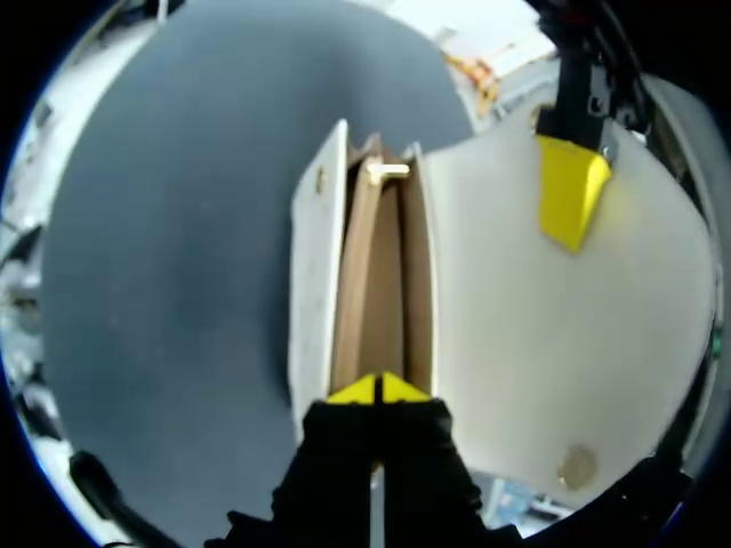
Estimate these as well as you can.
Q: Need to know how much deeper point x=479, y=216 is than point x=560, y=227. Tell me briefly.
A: By about 44 mm.
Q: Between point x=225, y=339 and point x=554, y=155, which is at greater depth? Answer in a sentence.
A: Point x=225, y=339 is the farther one.
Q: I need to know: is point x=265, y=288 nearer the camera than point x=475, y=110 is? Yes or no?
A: Yes
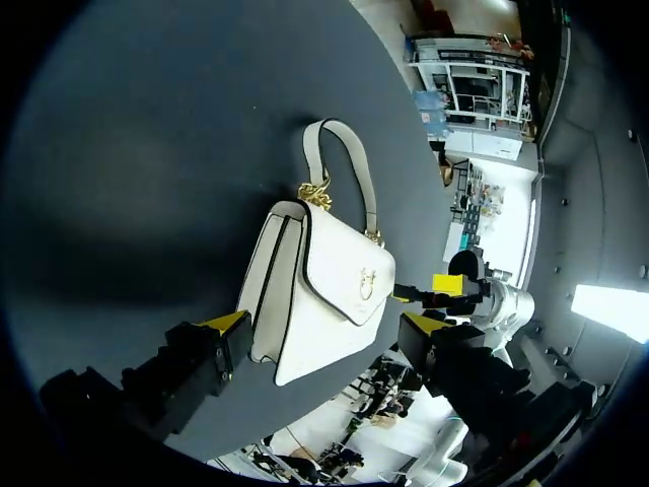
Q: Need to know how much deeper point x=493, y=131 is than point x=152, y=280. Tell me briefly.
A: By about 2761 mm.
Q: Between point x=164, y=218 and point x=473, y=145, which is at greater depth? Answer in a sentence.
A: Point x=473, y=145 is the farther one.
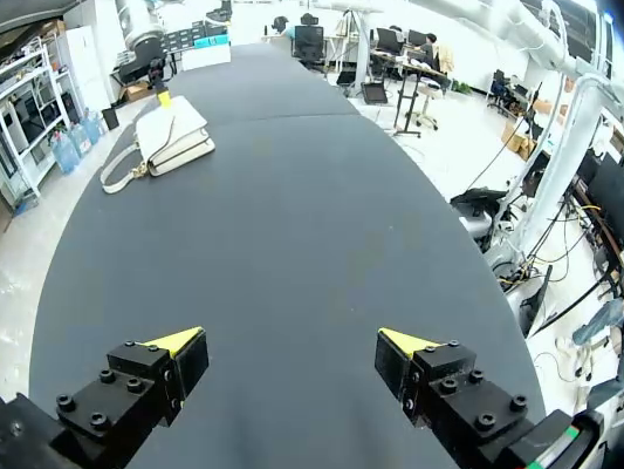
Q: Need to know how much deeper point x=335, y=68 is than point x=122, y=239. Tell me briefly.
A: By about 3817 mm.
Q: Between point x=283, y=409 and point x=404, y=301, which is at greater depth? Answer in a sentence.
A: Point x=404, y=301 is the farther one.
